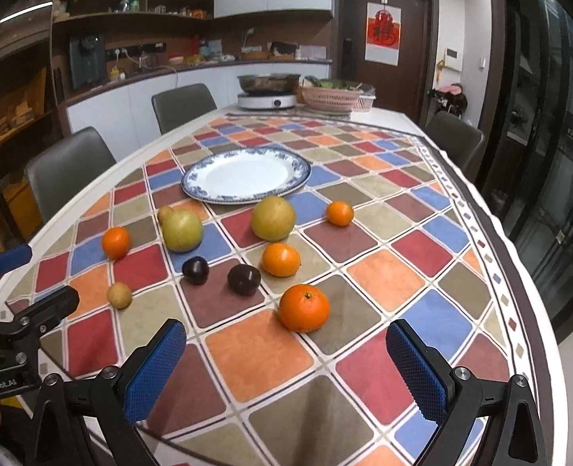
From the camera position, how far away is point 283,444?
0.119 m

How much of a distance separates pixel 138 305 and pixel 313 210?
0.245 m

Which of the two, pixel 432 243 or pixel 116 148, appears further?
pixel 116 148

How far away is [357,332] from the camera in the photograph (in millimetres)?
190

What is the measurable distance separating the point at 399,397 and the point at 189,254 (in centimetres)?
25.3

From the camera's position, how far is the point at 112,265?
0.244 meters

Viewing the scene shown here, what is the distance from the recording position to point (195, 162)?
474 mm

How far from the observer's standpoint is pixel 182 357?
16.8 cm

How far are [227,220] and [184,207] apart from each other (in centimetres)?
8.3

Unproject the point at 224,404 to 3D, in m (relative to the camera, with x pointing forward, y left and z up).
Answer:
(0.141, 0.045, -0.123)

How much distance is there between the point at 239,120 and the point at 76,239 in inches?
25.10

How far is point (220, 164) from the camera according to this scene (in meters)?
0.443

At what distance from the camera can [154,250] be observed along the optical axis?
26.6cm

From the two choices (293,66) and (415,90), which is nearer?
(293,66)

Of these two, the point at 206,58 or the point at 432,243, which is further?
the point at 206,58

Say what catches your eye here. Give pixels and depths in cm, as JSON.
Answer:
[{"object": "blue-rimmed white plate", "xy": [199, 181], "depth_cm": 38.3}, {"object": "small orange", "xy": [340, 213], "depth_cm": 29.0}, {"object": "tabletop", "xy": [433, 221], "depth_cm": 32.1}]

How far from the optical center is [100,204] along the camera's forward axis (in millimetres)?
358

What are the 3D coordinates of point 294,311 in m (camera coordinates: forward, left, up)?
(0.178, -0.006, -0.059)
